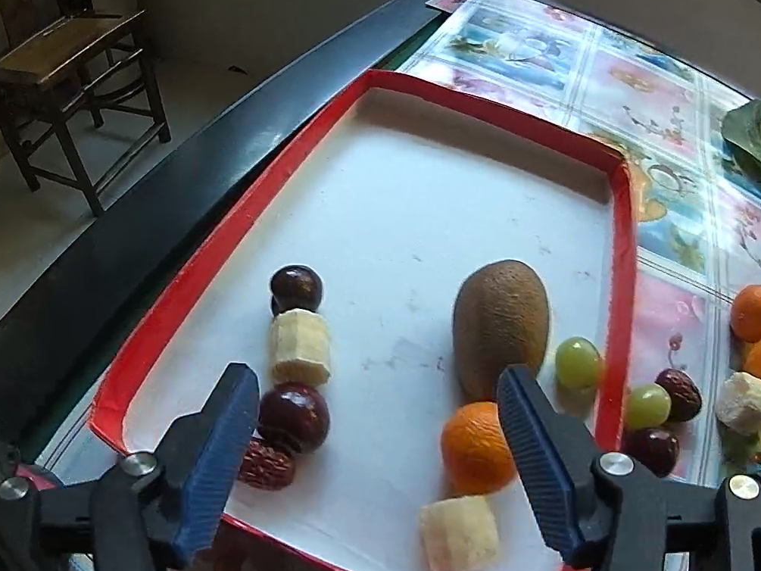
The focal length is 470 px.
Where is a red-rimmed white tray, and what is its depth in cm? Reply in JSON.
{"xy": [410, 184], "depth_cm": 28.1}
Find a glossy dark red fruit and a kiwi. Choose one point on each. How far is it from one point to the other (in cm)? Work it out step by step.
Glossy dark red fruit: at (292, 419), depth ≈ 16.4 cm
Kiwi: at (503, 317), depth ≈ 17.9 cm
Gap across the image ≈ 8.9 cm
Depth gap = 17.9 − 16.4 = 1.5 cm
Total distance = √(gap across the image² + depth gap²) = √(8.9² + 1.5²) = 9.0 cm
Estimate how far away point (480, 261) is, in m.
0.25
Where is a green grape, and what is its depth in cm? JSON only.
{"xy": [578, 361], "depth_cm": 19.3}
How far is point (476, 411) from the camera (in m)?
0.16
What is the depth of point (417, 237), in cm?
25.5
